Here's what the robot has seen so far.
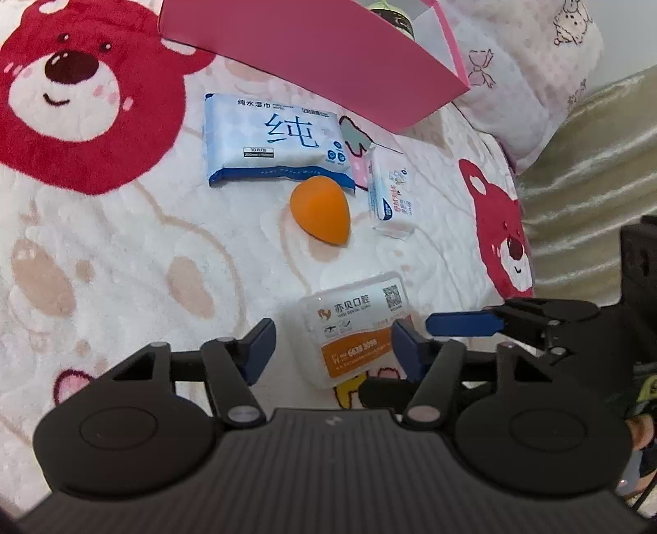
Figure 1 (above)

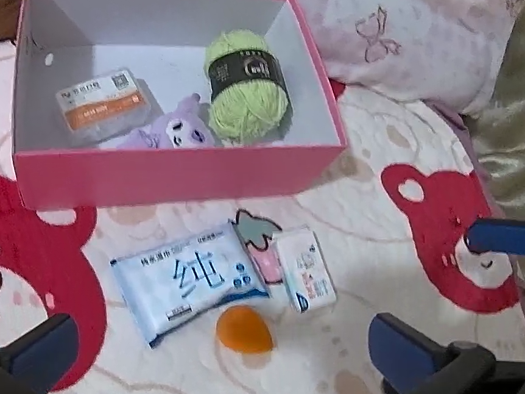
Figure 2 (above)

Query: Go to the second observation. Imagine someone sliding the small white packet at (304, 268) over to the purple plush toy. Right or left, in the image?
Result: left
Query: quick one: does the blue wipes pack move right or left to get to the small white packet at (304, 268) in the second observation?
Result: right
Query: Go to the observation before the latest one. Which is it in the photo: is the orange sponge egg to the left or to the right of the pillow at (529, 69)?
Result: left
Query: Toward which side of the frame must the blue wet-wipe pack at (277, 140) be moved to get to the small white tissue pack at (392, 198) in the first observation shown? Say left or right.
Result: right
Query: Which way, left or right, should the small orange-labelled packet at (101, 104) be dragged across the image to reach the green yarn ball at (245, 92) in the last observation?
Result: right
